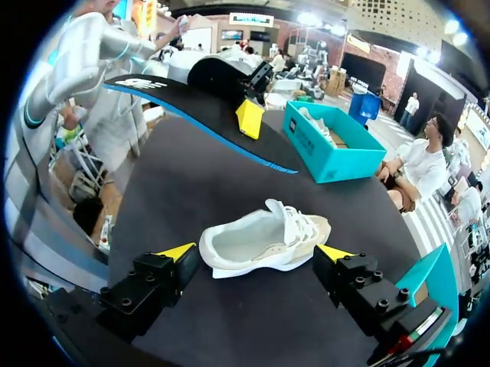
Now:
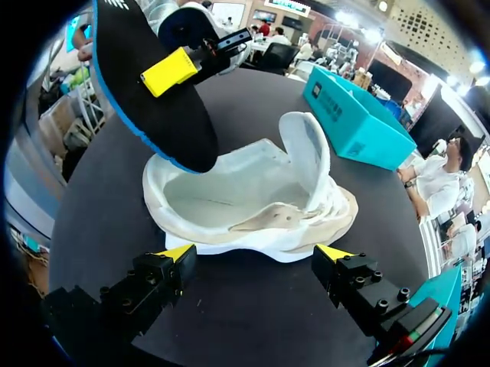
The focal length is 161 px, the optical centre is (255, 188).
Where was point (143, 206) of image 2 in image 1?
hidden
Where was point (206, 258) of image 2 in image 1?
[239, 277]
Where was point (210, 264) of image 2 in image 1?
[242, 280]
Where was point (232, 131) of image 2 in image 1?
[234, 186]
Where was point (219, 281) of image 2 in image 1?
[249, 289]
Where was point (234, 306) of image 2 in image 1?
[261, 302]
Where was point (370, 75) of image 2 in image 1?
[344, 71]
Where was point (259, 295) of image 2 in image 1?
[275, 293]
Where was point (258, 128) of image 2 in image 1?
[252, 178]
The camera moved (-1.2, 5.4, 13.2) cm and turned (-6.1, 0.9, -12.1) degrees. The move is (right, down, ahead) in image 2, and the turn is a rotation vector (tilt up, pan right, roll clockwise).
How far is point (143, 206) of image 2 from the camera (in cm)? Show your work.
Match in image 1: hidden, so can't triangulate
Depth ≈ 20.1 cm
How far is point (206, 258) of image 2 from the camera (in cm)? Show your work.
Match in image 1: (239, 277)
Lens distortion: too large to triangulate
Depth ≈ 18.6 cm
